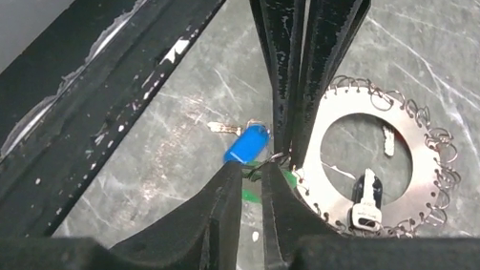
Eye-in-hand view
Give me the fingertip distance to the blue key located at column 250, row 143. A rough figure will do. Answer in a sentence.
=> The Euclidean distance from the gripper fingertips to the blue key located at column 250, row 143 is 206 millimeters.
